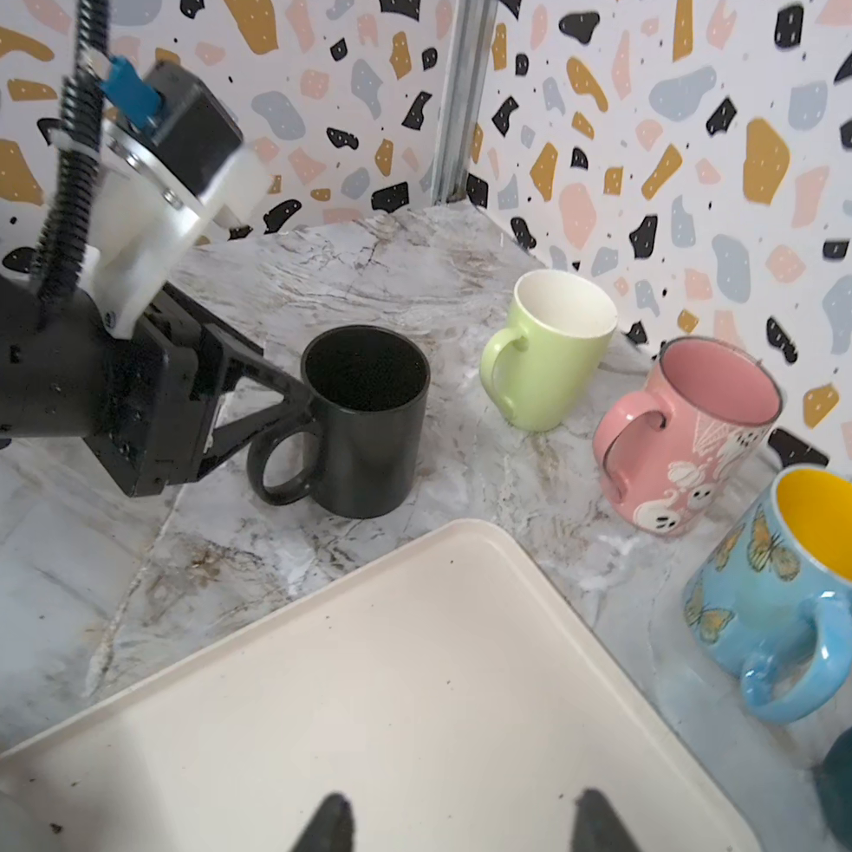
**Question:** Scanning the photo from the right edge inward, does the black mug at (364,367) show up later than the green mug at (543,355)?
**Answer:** yes

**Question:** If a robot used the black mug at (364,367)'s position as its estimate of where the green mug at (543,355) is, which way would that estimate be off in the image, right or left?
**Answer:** left

